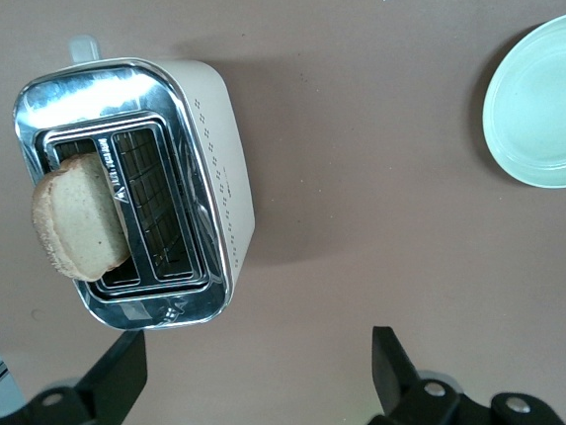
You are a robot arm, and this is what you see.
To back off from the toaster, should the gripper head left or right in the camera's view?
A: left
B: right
B
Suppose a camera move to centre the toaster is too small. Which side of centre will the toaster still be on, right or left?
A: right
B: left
B
